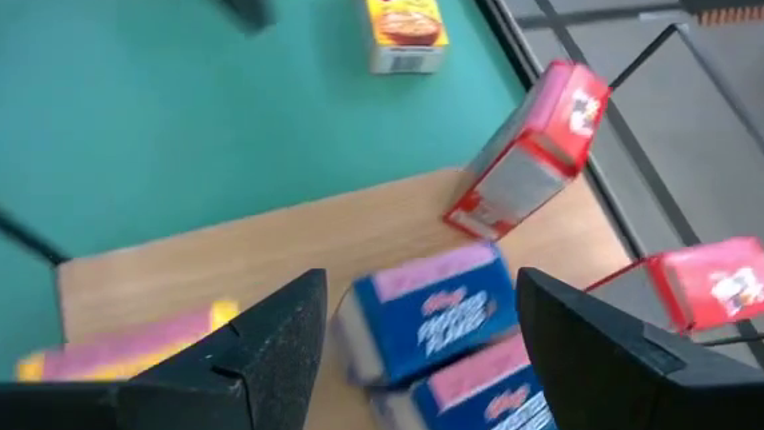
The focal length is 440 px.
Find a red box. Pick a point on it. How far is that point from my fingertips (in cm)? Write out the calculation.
Where the fingertips would meet: pixel (434, 291), depth ≈ 10.9 cm
Red box: pixel (697, 287), depth ≈ 21.3 cm
Forward = object depth - fingertip depth = 21.3 - 10.9 = 10.4 cm
Right of the fingertips ≈ 14.1 cm
Down from the fingertips ≈ 1.6 cm
Distance = sqrt(forward^2 + right^2 + down^2) = sqrt(10.4^2 + 14.1^2 + 1.6^2) = 17.6 cm
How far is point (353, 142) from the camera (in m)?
0.397
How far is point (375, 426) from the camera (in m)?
0.270
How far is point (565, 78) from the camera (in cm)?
24.7
